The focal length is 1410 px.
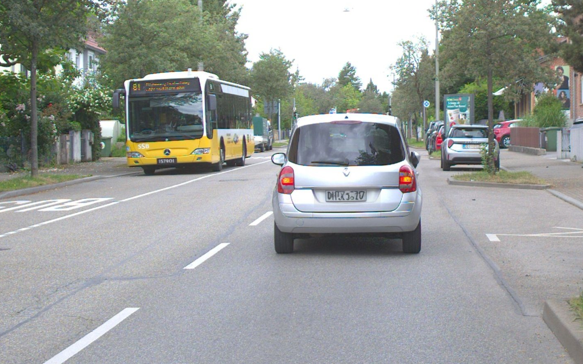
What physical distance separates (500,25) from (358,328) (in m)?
23.6

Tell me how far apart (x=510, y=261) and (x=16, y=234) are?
732 centimetres

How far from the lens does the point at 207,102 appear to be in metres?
43.8

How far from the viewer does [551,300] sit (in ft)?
37.6

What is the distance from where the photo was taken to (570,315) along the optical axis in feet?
32.3

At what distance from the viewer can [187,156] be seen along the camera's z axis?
138 feet

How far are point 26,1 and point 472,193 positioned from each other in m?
12.5

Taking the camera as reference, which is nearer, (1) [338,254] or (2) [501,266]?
(2) [501,266]

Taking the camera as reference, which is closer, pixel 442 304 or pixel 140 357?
pixel 140 357

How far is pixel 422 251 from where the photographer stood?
15201 mm

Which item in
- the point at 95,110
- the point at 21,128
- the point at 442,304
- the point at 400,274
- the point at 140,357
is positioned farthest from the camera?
the point at 95,110

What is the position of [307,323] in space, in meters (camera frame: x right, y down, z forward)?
(0.12, 1.04, 10.38)

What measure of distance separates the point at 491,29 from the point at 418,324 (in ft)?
75.0

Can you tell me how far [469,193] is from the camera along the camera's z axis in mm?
27907

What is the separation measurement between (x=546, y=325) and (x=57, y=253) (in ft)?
23.6

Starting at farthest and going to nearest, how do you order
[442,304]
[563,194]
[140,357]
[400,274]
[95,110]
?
[95,110], [563,194], [400,274], [442,304], [140,357]

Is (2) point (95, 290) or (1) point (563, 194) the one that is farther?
(1) point (563, 194)

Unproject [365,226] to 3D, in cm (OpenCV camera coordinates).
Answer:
(78, 46, 1482)

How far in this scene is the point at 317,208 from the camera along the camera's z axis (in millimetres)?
14857

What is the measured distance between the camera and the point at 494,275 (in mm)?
13286

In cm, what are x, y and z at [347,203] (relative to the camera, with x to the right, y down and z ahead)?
(59, 22, 1484)

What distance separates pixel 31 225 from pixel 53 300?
27.9 ft

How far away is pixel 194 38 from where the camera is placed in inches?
1959
